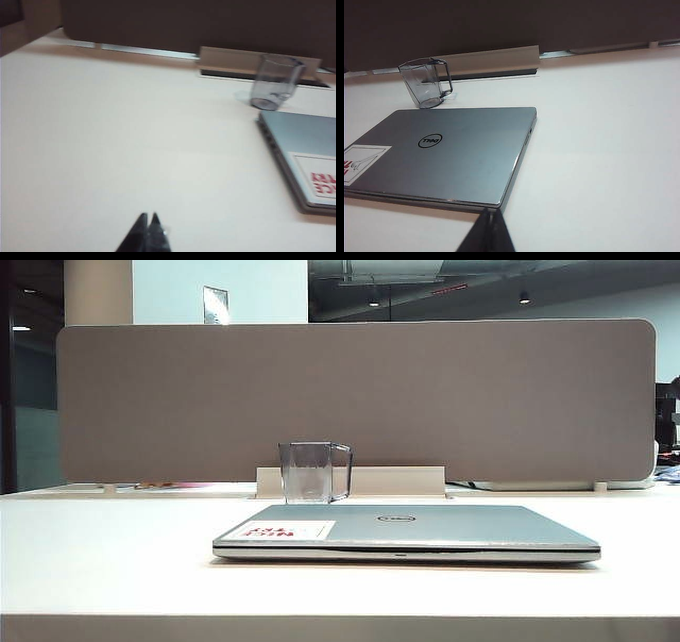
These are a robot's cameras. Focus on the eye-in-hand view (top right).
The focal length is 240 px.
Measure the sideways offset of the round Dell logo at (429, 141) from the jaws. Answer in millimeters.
Lining my fingers up with the round Dell logo at (429, 141) takes a sideways move of 140 millimeters left.
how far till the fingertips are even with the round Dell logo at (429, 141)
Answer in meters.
Depth-wise, along the approach, the round Dell logo at (429, 141) lies in front of the fingers by 0.264 meters.
